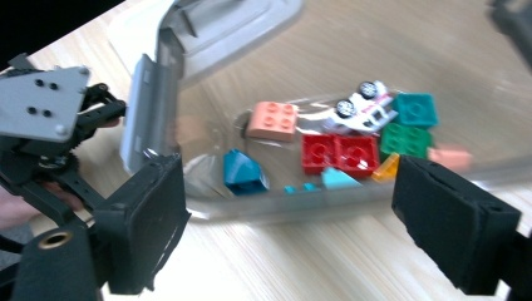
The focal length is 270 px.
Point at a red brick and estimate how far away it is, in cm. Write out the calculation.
Location: (339, 153)
Edges: (301, 154), (377, 158)
Apparent size = √((377 - 301)² + (158 - 154)²) = 76 px
Actual size ≈ 6.5 cm
Distance from the camera = focal length × actual size / apparent size = 270 × 6.5 / 76 = 23.1 cm
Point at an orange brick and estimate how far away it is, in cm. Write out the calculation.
Location: (272, 119)
Edges: (250, 118), (295, 123)
Apparent size = √((295 - 250)² + (123 - 118)²) = 45 px
Actual size ≈ 4.5 cm
Distance from the camera = focal length × actual size / apparent size = 270 × 4.5 / 45 = 27.0 cm
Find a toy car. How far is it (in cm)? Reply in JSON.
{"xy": [365, 110], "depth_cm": 23.6}
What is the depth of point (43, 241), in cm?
5.9
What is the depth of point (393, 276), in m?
0.22
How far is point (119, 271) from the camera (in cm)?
6.6
